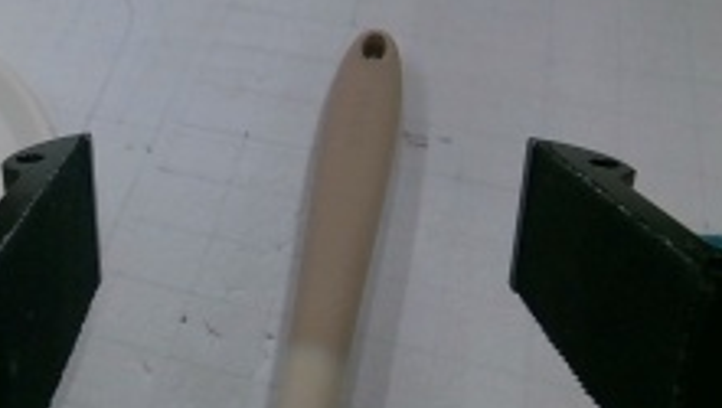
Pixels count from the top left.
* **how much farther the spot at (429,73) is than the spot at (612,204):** 16.5 centimetres.
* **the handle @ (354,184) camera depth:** 21.2 centimetres.
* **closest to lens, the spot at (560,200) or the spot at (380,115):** The spot at (560,200).
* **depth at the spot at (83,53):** 25.2 centimetres.
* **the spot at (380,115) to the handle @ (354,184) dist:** 2.8 centimetres.
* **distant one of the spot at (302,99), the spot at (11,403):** The spot at (302,99).
